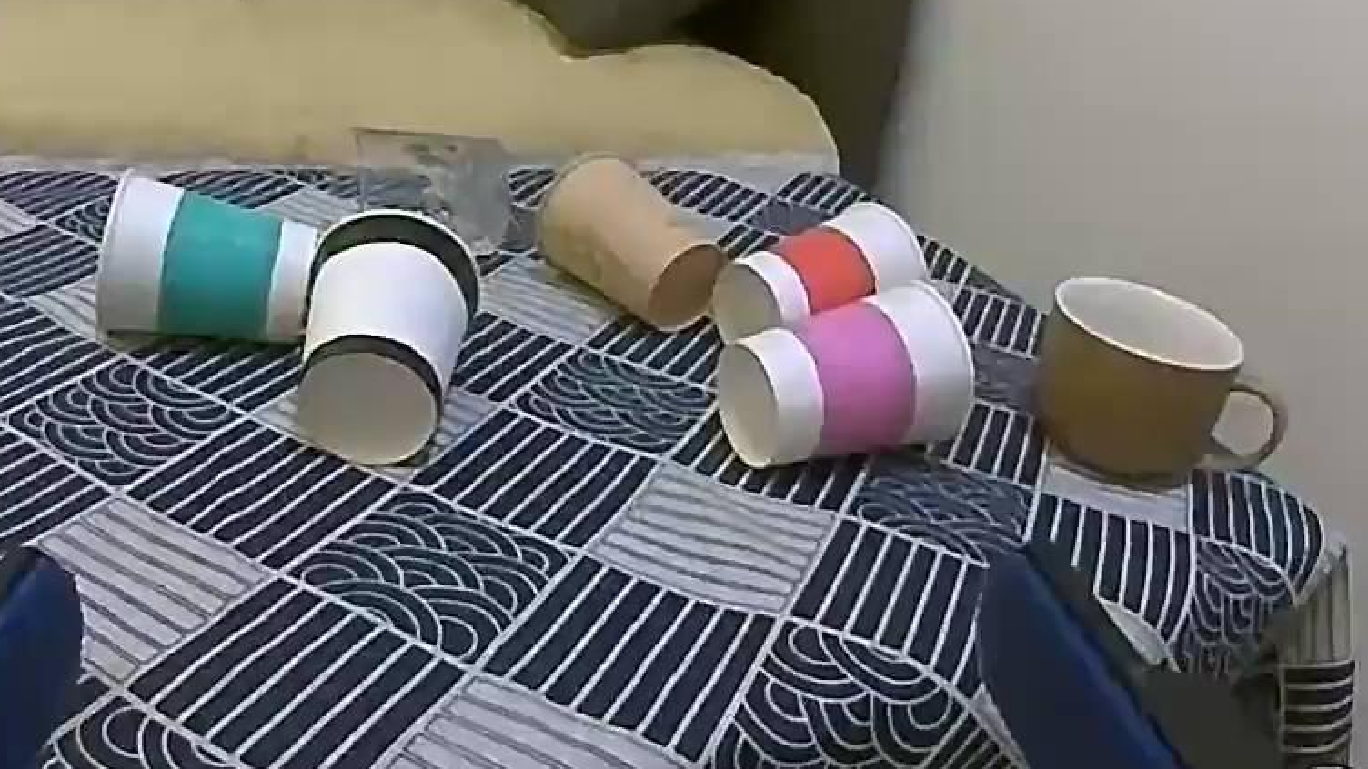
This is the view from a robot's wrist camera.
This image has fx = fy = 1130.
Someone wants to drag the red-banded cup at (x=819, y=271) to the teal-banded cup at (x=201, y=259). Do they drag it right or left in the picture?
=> left
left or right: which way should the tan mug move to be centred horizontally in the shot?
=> left
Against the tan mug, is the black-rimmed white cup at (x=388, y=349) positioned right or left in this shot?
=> left
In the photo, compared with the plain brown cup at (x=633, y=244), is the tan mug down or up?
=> down
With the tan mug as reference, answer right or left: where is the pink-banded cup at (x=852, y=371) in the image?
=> left
